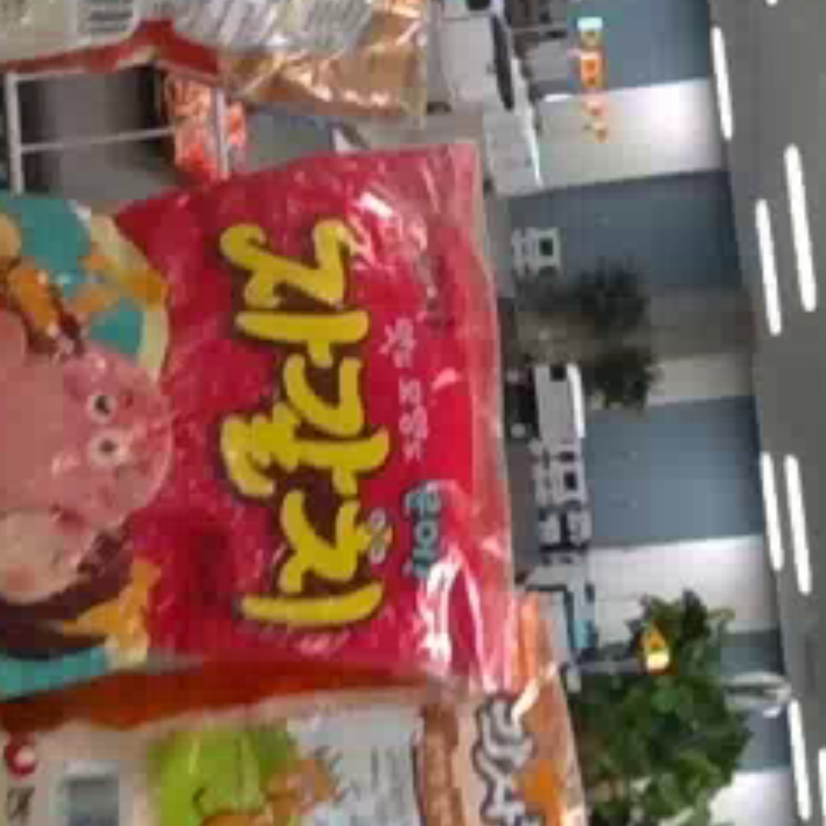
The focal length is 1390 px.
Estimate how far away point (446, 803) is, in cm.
42.7
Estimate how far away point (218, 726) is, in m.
0.41
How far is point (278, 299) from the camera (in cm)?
40.2
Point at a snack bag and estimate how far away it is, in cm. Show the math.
Position in the image: (183, 421)
Edge pixels: (129, 211), (143, 659)
Size in pixels = sqrt((143 - 129)^2 + (659 - 211)^2) = 448 px
True size ≈ 13.4 cm
Depth = focal length * true size / size in pixels = 1390 * 13.4 / 448 = 41.6 cm
